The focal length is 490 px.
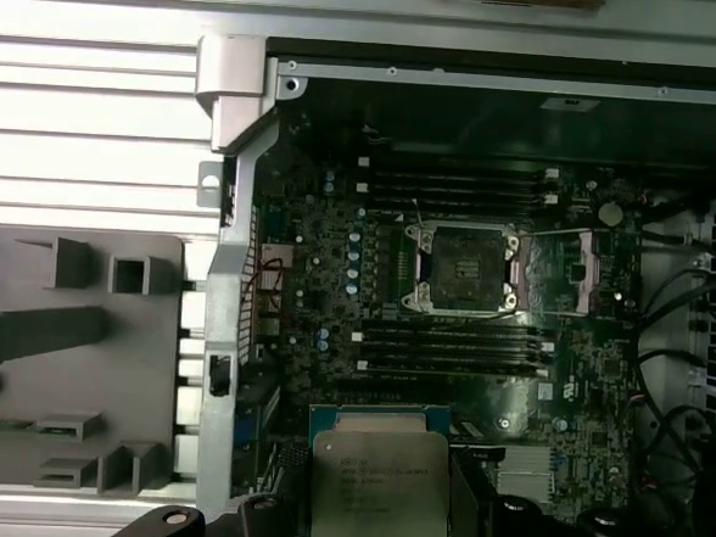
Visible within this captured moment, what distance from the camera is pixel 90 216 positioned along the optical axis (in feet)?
1.31

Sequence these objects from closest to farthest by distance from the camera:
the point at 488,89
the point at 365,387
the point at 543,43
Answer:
the point at 488,89
the point at 365,387
the point at 543,43

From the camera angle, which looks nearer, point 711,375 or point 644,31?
point 711,375

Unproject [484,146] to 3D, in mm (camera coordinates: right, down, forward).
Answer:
(96, -93, 373)

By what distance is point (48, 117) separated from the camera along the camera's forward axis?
40.2 cm

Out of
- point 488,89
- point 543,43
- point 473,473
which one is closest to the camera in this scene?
point 473,473

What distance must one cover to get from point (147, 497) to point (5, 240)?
24.3 centimetres

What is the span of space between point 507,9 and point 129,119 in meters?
0.34

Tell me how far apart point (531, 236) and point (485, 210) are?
0.141 feet

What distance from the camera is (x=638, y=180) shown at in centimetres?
39.8

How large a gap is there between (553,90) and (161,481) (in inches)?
15.41

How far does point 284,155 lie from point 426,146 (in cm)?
12.7

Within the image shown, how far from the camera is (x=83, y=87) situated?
0.41m

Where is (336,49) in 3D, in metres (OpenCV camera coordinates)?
(-0.011, -0.108, 0.239)

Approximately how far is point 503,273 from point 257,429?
0.739 ft

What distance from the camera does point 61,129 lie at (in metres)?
0.40

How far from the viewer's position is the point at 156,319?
0.39 m

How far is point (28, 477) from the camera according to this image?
0.38 metres

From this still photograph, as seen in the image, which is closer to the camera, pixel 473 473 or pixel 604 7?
pixel 473 473

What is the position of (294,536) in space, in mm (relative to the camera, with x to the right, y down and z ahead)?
(-13, 54, 95)

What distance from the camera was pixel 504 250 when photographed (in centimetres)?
38.7

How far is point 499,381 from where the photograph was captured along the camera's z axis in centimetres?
38.5
